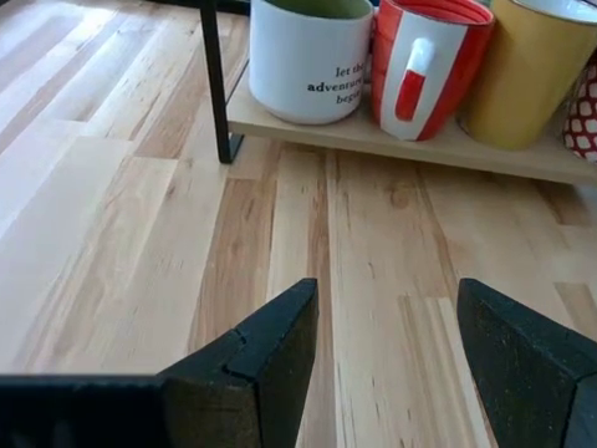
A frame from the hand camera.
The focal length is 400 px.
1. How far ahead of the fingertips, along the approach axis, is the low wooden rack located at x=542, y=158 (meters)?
It's 0.280 meters.
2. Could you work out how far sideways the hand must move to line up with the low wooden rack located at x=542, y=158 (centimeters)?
Roughly 16.3 centimeters right.
